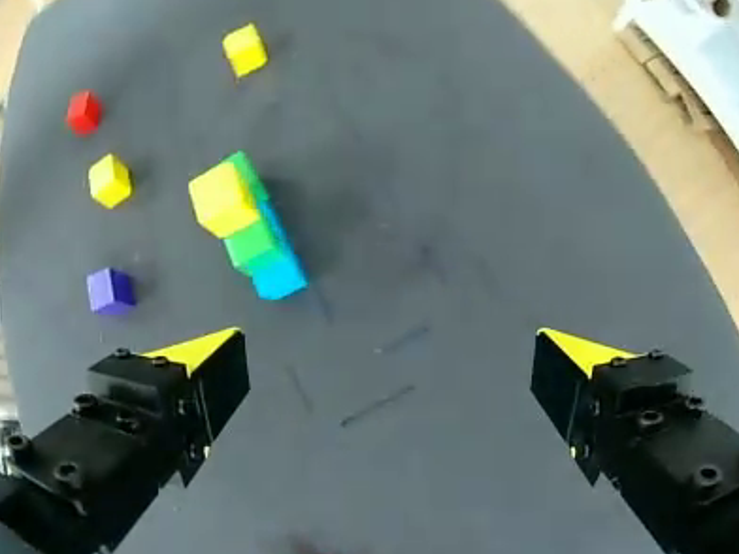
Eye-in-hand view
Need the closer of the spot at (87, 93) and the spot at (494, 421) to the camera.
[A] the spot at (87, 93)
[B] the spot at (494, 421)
[B] the spot at (494, 421)
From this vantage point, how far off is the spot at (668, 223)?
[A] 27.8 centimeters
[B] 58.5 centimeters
[A] 27.8 centimeters
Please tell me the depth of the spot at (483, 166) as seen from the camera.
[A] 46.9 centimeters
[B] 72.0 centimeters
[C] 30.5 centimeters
[C] 30.5 centimeters
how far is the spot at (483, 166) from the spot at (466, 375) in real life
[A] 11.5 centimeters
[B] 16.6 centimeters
[B] 16.6 centimeters
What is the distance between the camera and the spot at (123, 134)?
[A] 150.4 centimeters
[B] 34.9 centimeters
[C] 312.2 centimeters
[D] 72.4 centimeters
[B] 34.9 centimeters
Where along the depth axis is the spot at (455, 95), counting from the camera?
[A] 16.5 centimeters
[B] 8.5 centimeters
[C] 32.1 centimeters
[C] 32.1 centimeters
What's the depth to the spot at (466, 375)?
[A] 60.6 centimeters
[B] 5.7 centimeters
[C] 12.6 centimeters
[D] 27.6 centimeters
[D] 27.6 centimeters
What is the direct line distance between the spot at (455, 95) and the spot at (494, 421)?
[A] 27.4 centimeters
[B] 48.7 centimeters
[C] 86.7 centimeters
[A] 27.4 centimeters
